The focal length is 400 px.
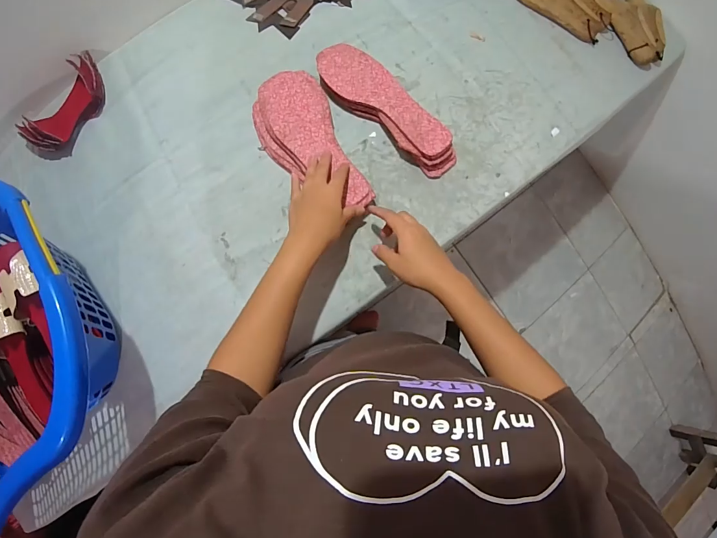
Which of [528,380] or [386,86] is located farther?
[386,86]

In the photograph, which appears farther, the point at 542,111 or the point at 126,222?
the point at 542,111

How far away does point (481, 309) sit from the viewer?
42.1cm

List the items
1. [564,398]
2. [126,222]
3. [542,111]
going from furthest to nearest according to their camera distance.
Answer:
1. [542,111]
2. [126,222]
3. [564,398]

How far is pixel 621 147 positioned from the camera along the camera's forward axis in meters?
1.210

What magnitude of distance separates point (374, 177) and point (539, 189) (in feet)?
3.250

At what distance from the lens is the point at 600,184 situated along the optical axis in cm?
136.8

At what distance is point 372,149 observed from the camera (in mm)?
597

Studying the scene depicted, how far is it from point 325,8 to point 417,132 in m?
0.326

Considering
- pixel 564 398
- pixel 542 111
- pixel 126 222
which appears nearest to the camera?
pixel 564 398

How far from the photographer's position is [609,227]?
1.356m

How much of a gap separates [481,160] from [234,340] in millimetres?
455

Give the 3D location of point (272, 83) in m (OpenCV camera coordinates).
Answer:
(-0.138, -0.287, 0.567)

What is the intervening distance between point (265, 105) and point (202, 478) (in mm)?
528

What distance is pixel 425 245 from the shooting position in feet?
1.546

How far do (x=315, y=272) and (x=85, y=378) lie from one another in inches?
13.80

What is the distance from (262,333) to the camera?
0.402 metres

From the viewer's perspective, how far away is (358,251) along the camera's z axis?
1.885 ft

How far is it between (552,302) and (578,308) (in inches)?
4.68

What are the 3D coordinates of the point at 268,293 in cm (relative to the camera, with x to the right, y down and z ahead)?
(-9.7, 2.6, 42.5)

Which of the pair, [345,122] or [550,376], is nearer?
[550,376]

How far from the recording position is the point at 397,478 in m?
0.187

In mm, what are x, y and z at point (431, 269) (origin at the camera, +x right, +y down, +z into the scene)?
(83, 1, 453)
